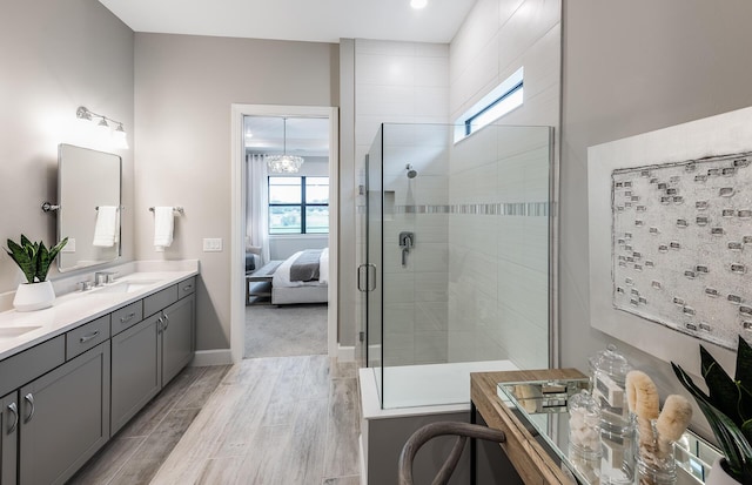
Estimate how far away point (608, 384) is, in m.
1.10
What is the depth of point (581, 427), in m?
1.00
